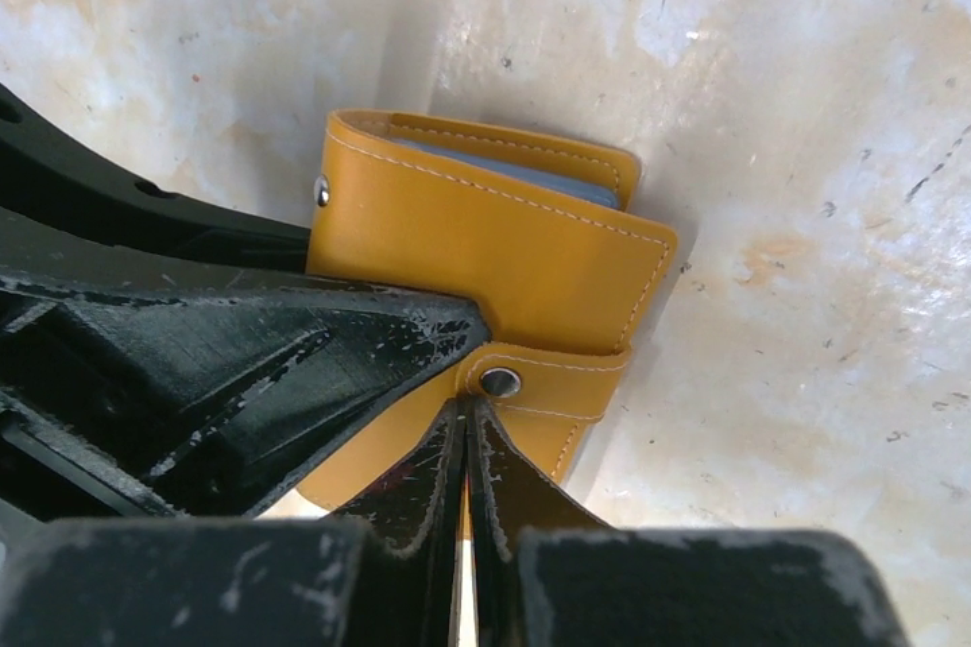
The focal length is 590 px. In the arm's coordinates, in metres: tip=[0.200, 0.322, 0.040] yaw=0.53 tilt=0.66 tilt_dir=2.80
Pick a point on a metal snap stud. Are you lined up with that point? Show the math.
Metal snap stud: pixel (501, 383)
Where the gripper would land if it went straight down: (510, 366)
Gap right in the image ≈ 0.010 m
Gap up in the image ≈ 0.009 m (measured parallel to the ground, though from here the point appears below the landing spot)
Image right, in the arm's axes = (cos(yaw), sin(yaw)) = (cos(0.53), sin(0.53)) = (0.863, 0.506)
Image up, in the arm's axes = (-sin(yaw), cos(yaw)) = (-0.506, 0.863)
Move = gap right × image right + gap up × image up = 0.010 × (0.863, 0.506) + 0.009 × (-0.506, 0.863) = (0.004, 0.013) m
Target = tip + move = (0.200, 0.322) + (0.004, 0.013) = (0.204, 0.335) m
Length of the move = √(0.004² + 0.013²) = 0.014 m
Lined up (within 0.02 m)? 0.014 < 0.02, so yes
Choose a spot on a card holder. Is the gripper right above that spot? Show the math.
Card holder: pixel (472, 212)
Where the gripper would land if it went straight down: (510, 366)
Gap right in the image ≈ 0.004 m
Gap up in the image ≈ 0.051 m
Image right, in the arm's axes = (cos(yaw), sin(yaw)) = (cos(0.53), sin(0.53)) = (0.863, 0.506)
Image up, in the arm's axes = (-sin(yaw), cos(yaw)) = (-0.506, 0.863)
Move = gap right × image right + gap up × image up = 0.004 × (0.863, 0.506) + 0.051 × (-0.506, 0.863) = (-0.022, 0.046) m
Target = tip + move = (0.200, 0.322) + (-0.022, 0.046) = (0.178, 0.368) m
Length of the move = √((-0.022)² + 0.046²) = 0.051 m
Lined up (within 0.02 m)? 0.051 ≥ 0.02, so no
